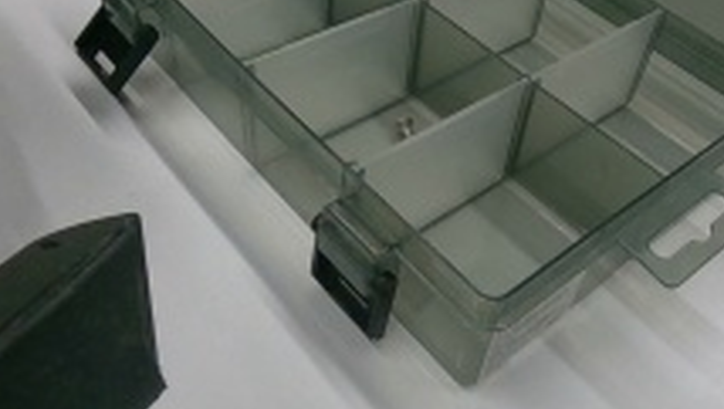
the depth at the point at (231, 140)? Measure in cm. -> Looks like 23.6 cm.
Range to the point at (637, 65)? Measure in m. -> Depth: 0.241 m.
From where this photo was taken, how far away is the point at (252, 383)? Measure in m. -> Somewhere near 0.185 m.
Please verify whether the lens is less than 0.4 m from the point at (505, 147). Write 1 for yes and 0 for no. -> 1
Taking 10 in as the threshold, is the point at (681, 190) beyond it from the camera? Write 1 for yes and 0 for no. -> 0
